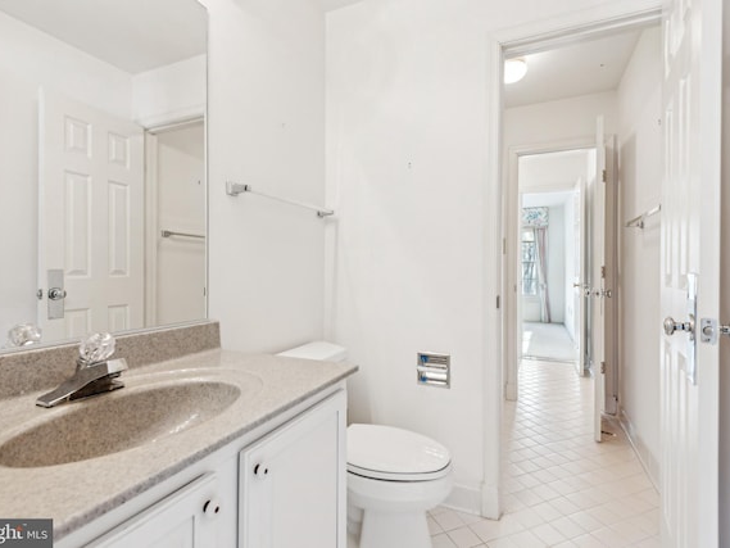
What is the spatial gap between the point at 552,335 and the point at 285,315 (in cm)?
557

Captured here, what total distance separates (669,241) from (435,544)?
4.67ft

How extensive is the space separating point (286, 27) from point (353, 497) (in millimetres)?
2003

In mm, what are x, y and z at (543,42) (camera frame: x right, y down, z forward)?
(791, -1023, 1710)

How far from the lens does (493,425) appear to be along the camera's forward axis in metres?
1.72

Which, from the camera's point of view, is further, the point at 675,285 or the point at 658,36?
the point at 658,36

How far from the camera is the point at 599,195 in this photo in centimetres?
253

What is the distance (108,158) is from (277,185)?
0.73 m

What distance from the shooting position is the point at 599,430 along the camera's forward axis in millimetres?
2453

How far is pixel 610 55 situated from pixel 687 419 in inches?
95.9

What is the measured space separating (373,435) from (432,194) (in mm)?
1102

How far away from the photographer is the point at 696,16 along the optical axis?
93 centimetres

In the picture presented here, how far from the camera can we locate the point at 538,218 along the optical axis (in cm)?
787

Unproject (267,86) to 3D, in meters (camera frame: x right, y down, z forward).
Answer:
(-0.42, -0.81, 1.69)

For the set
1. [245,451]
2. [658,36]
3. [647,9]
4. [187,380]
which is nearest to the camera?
[245,451]

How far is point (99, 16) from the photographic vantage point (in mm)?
1083

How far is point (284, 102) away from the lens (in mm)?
1794

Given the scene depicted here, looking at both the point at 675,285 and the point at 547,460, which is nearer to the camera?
the point at 675,285

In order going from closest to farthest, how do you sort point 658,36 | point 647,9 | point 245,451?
point 245,451 < point 647,9 < point 658,36

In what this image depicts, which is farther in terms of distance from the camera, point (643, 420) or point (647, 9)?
point (643, 420)

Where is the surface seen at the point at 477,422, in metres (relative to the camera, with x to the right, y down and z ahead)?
(0.51, 0.67, 1.74)

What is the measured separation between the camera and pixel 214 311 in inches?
56.6

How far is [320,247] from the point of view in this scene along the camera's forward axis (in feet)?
6.73
